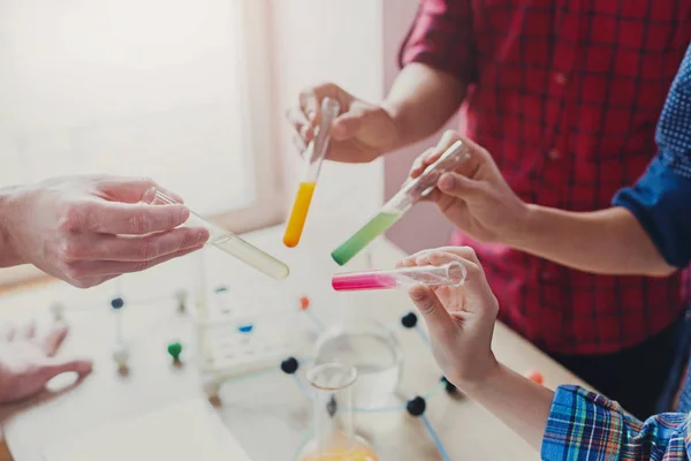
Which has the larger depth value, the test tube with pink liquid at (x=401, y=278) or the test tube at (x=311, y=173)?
The test tube lies farther out.

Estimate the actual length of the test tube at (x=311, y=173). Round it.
6 inches, roughly.

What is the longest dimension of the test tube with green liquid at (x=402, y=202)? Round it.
Probably 6 inches.

